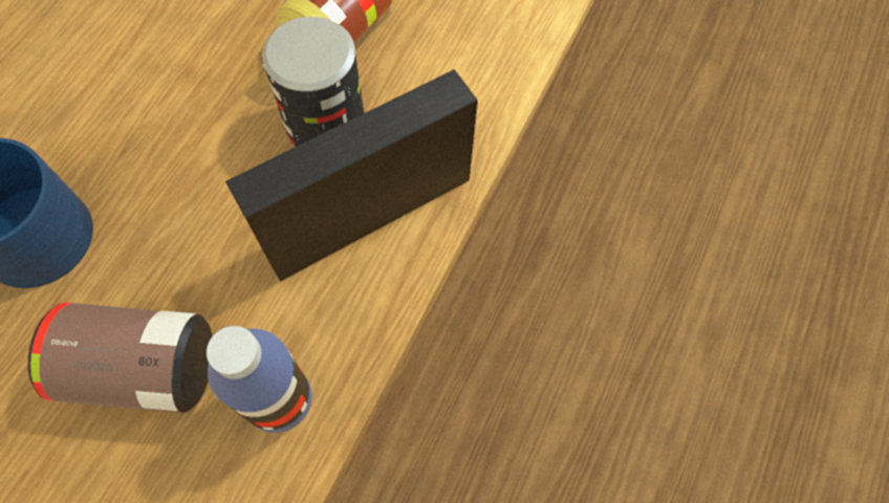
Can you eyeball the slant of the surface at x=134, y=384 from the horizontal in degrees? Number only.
42

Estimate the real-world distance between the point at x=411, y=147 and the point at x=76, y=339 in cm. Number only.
27.7

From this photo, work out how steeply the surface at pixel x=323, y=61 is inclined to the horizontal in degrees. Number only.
0

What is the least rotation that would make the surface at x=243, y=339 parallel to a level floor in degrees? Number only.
0

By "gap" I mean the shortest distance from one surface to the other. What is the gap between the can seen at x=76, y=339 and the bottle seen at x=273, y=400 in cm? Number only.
2.9

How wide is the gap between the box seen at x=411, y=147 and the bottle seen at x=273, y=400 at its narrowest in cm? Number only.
7.2

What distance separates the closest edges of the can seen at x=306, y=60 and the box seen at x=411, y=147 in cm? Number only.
4.8

